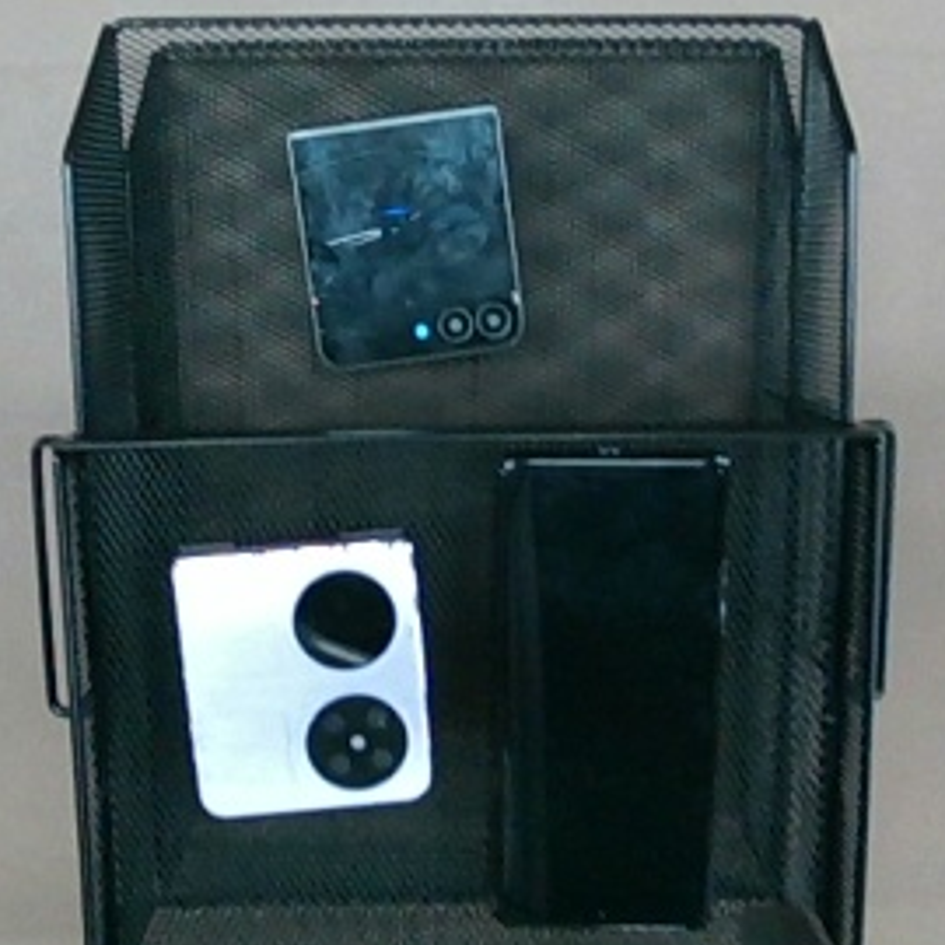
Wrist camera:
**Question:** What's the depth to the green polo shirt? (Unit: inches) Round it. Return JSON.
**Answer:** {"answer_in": null}

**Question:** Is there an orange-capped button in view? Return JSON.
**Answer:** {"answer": false}

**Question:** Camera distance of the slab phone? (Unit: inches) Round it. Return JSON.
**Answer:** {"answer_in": 17}

